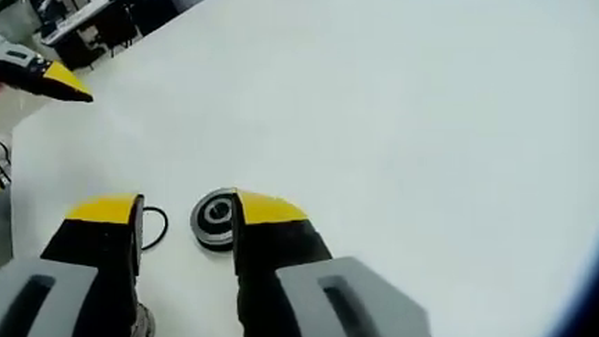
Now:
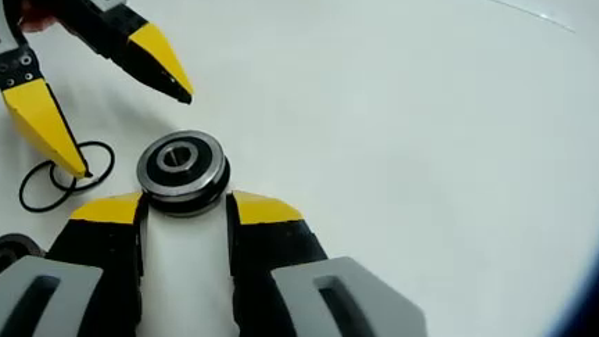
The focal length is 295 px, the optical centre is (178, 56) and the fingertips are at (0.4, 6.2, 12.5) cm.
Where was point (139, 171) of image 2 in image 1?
[192, 226]
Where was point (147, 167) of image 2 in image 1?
[198, 222]
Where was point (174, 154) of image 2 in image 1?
[216, 209]
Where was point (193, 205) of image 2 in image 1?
[231, 244]
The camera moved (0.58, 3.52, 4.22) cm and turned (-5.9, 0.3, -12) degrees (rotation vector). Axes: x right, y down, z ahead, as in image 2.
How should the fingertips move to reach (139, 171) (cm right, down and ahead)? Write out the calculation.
Match in image 1: (192, 226)
Lens distortion: significant, but it mostly cancels in the depth
Corrected for the turn = (192, 226) rotated by (5.9, -0.3, 12) degrees = (159, 187)
Parallax in x = 159 − 139 = 20 px
Pixels from centre = 159 − 178 = -19 px
Depth = (focal length × move right − pixels from centre × move ahead) / parallax = (295 × 0.58 − (-19) × 4.22) / 20 = (171.1 − (-80.18)) / 20 = 251.28 / 20 = 12.6 cm
Right of the camera ≈ -1.8 cm
Down from the camera ≈ 5.2 cm
Offset = (right, down, depth) − fingertips = (-1.8, 5.2, 12.6) − (0.4, 6.2, 12.5) = (-2.2, -1.0, 0.1) cm
Would the fingertips close on that exact spot? maybe
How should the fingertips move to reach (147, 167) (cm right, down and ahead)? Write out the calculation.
Match in image 1: (198, 222)
Lens distortion: significant, but it mostly cancels in the depth
Corrected for the turn = (198, 222) rotated by (5.9, -0.3, 12) degrees = (165, 185)
Parallax in x = 165 − 147 = 18 px
Pixels from centre = 165 − 178 = -13 px
Depth = (focal length × move right − pixels from centre × move ahead) / parallax = (295 × 0.58 − (-13) × 4.22) / 18 = (171.1 − (-54.86)) / 18 = 225.96 / 18 = 12.6 cm
Right of the camera ≈ -1.4 cm
Down from the camera ≈ 5.0 cm
Offset = (right, down, depth) − fingertips = (-1.4, 5.0, 12.6) − (0.4, 6.2, 12.5) = (-1.8, -1.2, 0.1) cm
Would the fingertips close on that exact spot? maybe
